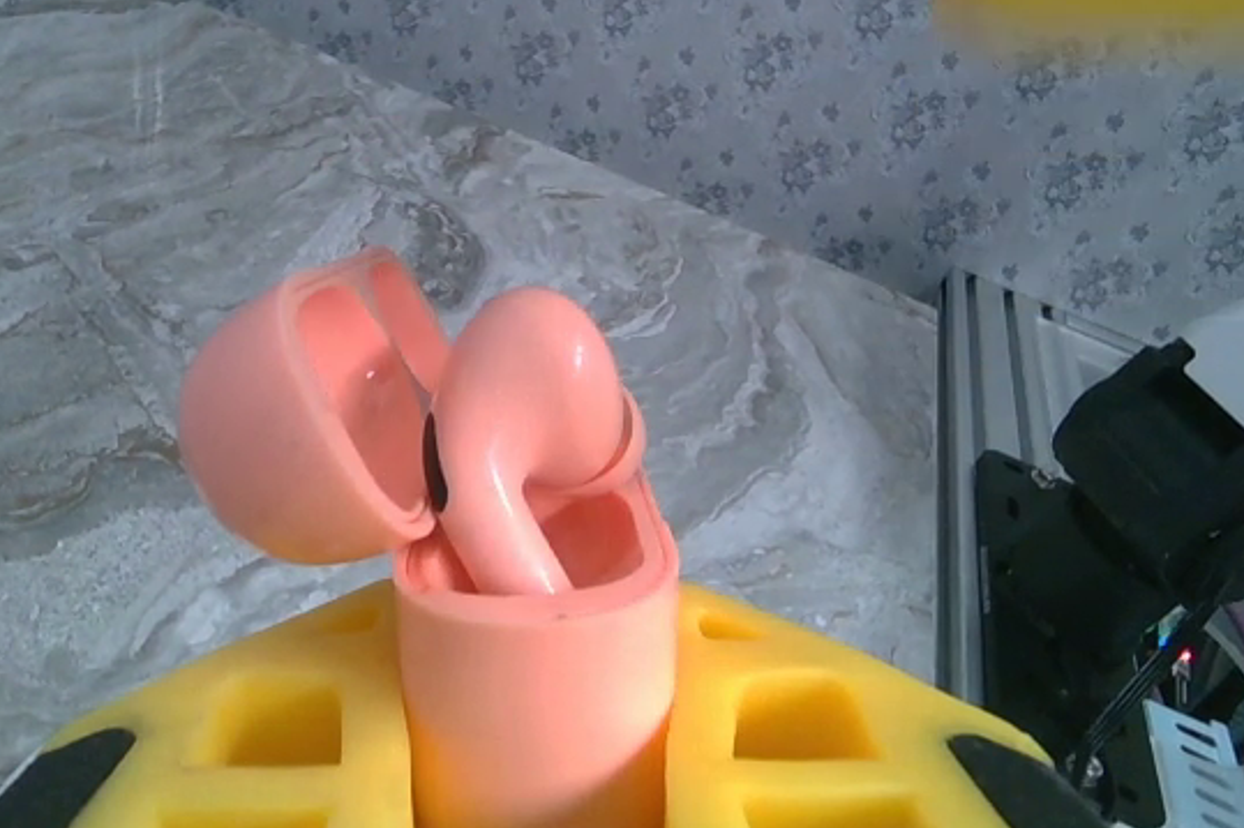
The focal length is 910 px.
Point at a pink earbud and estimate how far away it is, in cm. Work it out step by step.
Position in the image: (529, 409)
Opposite edges: (433, 398), (593, 481)
Apparent size = sqrt((593 - 433)**2 + (481 - 398)**2) = 180 px
Actual size ~ 1.4 cm
Depth = focal length * actual size / apparent size = 910 * 1.4 / 180 = 7.1 cm
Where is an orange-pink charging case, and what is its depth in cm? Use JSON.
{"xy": [536, 693], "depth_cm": 5.9}
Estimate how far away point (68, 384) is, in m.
0.41
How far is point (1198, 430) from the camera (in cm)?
34.7
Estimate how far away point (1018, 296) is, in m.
0.69
